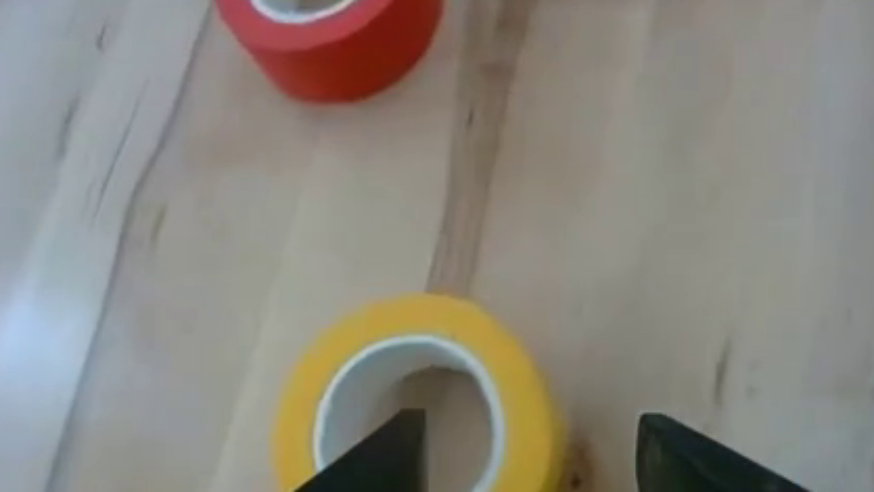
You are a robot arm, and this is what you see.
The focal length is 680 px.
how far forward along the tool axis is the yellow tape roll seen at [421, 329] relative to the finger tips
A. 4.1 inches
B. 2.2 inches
B. 2.2 inches
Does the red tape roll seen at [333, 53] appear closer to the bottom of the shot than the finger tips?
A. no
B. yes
A. no
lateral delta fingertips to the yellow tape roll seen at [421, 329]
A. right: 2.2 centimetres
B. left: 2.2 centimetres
B. left: 2.2 centimetres
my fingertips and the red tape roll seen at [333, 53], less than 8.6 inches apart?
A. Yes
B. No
A. Yes
